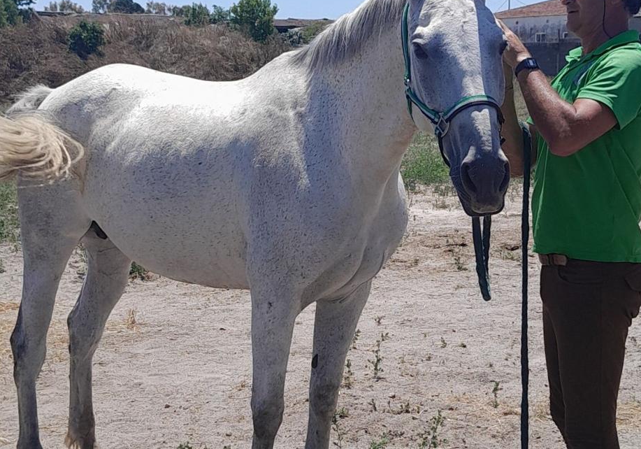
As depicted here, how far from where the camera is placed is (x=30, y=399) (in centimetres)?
347

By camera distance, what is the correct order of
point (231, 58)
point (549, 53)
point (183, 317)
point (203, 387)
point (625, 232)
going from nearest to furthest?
1. point (625, 232)
2. point (203, 387)
3. point (183, 317)
4. point (231, 58)
5. point (549, 53)

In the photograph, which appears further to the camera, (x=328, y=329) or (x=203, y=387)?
(x=203, y=387)

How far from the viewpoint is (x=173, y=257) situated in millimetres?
3102

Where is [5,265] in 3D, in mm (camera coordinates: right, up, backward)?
(-2981, -388, -6972)

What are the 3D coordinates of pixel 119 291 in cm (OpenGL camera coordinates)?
(-102, -34, -376)

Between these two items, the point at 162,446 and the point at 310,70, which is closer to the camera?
the point at 310,70

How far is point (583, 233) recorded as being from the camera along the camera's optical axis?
225 centimetres

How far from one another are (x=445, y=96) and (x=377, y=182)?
1.89 ft

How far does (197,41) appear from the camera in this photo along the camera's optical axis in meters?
18.9

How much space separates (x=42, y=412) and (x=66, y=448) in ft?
1.50

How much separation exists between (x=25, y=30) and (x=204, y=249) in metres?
20.4

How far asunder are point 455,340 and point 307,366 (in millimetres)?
1076

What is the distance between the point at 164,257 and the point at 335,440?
1393mm

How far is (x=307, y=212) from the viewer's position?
104 inches

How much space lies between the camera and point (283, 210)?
268 cm

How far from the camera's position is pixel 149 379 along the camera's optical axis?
4662 millimetres

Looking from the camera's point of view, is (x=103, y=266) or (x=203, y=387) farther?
(x=203, y=387)

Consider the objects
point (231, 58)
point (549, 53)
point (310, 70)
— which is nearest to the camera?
point (310, 70)

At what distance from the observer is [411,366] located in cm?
475

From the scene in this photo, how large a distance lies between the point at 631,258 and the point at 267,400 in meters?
1.36

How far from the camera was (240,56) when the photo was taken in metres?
17.3

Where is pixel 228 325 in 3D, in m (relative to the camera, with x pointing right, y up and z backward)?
(-0.69, -0.76, -5.61)
